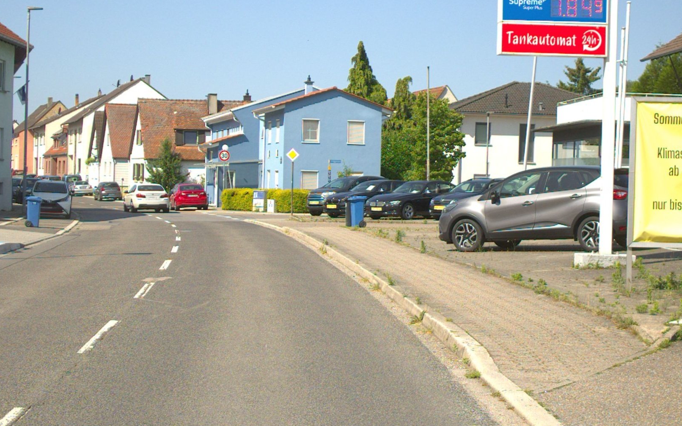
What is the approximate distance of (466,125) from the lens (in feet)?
212

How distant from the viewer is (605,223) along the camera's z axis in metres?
26.0

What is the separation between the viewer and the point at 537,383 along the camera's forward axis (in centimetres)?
1075

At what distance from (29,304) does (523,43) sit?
332 inches

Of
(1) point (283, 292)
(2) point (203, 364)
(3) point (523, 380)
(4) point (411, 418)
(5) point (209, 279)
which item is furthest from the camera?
(5) point (209, 279)

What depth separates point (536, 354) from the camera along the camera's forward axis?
12.0 meters

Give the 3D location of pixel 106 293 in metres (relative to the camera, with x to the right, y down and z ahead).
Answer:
(-3.08, 1.05, 19.02)

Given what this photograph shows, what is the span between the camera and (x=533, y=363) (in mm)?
11545

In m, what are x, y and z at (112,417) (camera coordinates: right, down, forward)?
(-1.44, 1.29, 9.17)

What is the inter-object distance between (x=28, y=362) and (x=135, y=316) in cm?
393

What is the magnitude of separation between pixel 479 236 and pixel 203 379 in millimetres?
16873

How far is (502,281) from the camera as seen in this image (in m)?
19.5

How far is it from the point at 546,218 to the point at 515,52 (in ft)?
19.5

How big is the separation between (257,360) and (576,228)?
15.0 m

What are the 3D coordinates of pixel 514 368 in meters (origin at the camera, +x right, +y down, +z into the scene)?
(1.36, 1.21, 11.39)

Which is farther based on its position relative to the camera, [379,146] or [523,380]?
[379,146]

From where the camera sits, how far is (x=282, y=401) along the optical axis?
389 inches

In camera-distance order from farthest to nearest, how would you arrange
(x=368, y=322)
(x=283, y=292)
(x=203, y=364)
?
(x=283, y=292)
(x=368, y=322)
(x=203, y=364)

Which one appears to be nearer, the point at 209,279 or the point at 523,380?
the point at 523,380

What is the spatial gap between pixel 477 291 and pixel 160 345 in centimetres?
590

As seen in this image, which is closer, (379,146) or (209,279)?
(209,279)

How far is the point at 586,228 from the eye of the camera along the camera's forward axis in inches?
1032

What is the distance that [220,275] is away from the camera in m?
22.5
